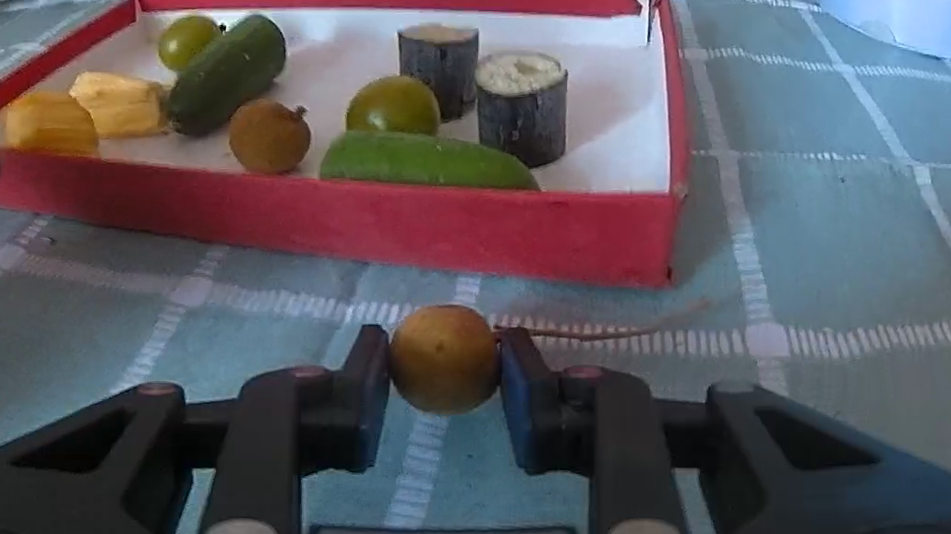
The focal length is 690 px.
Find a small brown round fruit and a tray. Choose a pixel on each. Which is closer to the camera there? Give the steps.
Small brown round fruit: pixel (445, 353), depth ≈ 12.9 cm
Tray: pixel (599, 219), depth ≈ 18.9 cm
Comparison: 12.9 < 18.9
Answer: small brown round fruit
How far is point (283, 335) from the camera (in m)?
0.198
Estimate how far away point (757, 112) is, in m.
0.299
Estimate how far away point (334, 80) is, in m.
0.334
